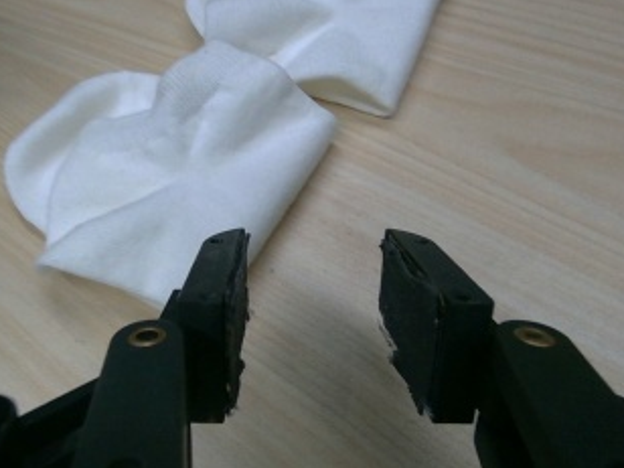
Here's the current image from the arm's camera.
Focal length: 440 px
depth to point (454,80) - 16.9 centimetres
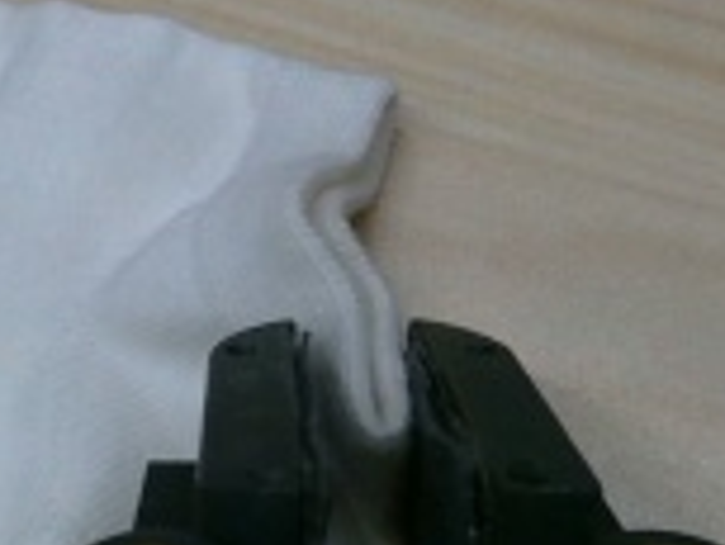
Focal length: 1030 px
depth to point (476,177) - 13.3 centimetres
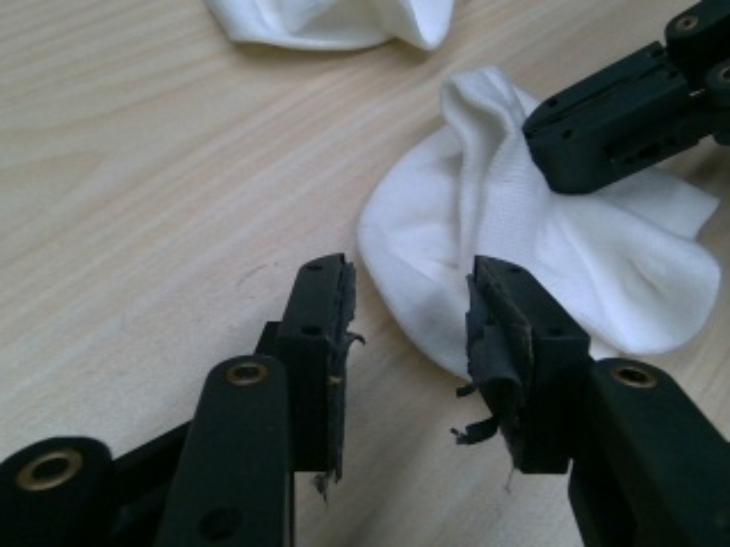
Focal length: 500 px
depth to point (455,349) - 10.9 centimetres
